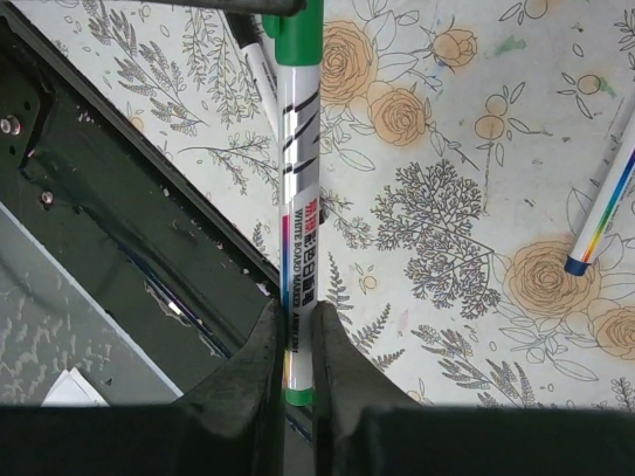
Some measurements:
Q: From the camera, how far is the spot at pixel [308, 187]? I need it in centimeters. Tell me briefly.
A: The distance from the camera to the spot at pixel [308, 187] is 12.5 cm.
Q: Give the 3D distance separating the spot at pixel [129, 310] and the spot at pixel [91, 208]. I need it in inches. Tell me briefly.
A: Going straight from the spot at pixel [129, 310] to the spot at pixel [91, 208] covers 3.1 in.
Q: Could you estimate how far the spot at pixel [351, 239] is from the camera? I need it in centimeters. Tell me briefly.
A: The spot at pixel [351, 239] is at a depth of 27.9 cm.
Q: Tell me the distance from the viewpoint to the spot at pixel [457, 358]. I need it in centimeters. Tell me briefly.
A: The range from the camera to the spot at pixel [457, 358] is 27.5 cm.
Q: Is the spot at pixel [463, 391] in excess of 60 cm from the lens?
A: no
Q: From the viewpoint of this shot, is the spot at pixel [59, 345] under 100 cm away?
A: yes
